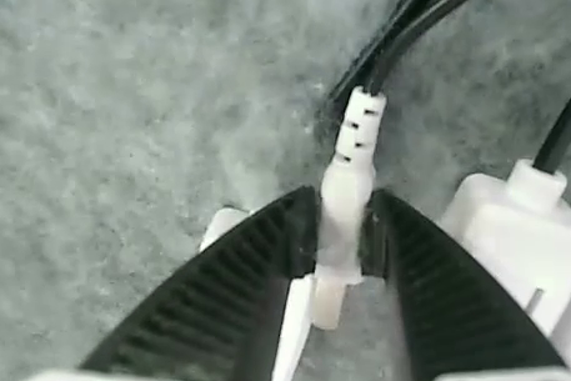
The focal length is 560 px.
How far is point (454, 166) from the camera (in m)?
0.131
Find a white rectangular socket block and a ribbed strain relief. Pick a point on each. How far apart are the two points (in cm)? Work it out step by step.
White rectangular socket block: pixel (517, 226), depth ~ 11.7 cm
Ribbed strain relief: pixel (536, 189), depth ~ 11.9 cm
Gap in the image plane ~ 0.9 cm
Depth gap = 11.9 - 11.7 = 0.2 cm
Straight-line distance = sqrt(gap in the image plane**2 + depth gap**2) = sqrt(0.9**2 + 0.2**2) = 0.9 cm
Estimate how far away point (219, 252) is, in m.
0.100
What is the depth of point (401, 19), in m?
0.117
